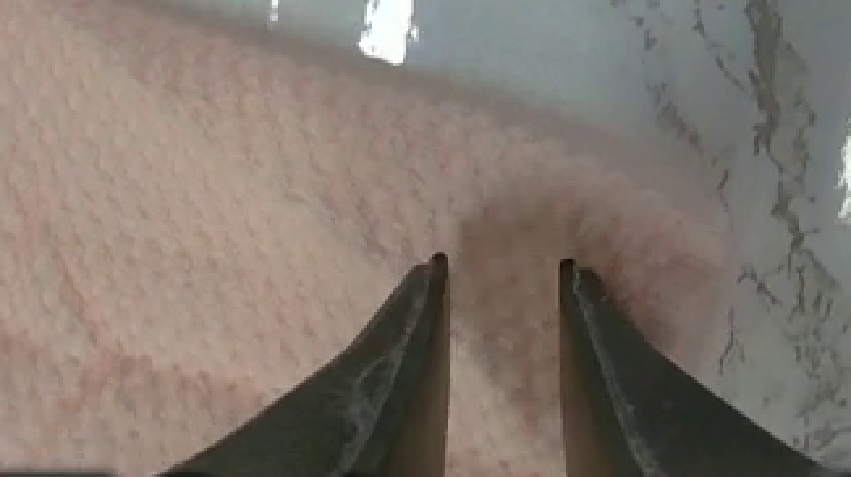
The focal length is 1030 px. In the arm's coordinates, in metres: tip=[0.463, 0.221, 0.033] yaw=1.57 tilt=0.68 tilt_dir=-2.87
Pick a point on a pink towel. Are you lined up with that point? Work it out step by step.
Pink towel: pixel (14, 213)
Spot straight below the gripper: (516, 267)
Gap right in the picture ≈ -0.089 m
Gap up in the picture ≈ 0.004 m
Picture right, in the arm's axes = (cos(yaw), sin(yaw)) = (cos(1.57), sin(1.57)) = (0.001, 1.000)
Picture up, in the arm's axes = (-sin(yaw), cos(yaw)) = (-1.000, 0.001)
Move = gap right × picture right + gap up × picture up = -0.089 × (0.001, 1.000) + 0.004 × (-1.000, 0.001) = (-0.004, -0.089) m
Target = tip + move = (0.463, 0.221) + (-0.004, -0.089) = (0.459, 0.132) m
Length of the move = √((-0.004)² + (-0.089)²) = 0.089 m
Lined up (within 0.02 m)? 0.089 ≥ 0.02, so no
